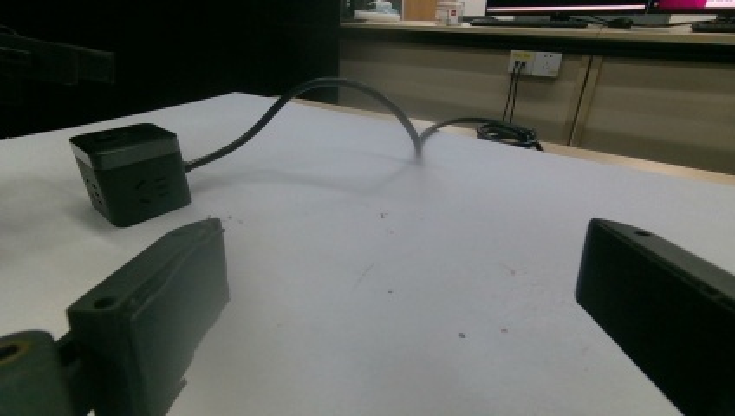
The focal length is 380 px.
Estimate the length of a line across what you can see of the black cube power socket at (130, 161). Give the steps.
Real span: about 6.9 cm
Edges: (119, 129), (149, 217)
Apparent span = sqrt((149 - 119)^2 + (217 - 129)^2) = 93 px
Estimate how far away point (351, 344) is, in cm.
17.9
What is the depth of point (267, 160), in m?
0.385
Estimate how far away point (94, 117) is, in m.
0.781
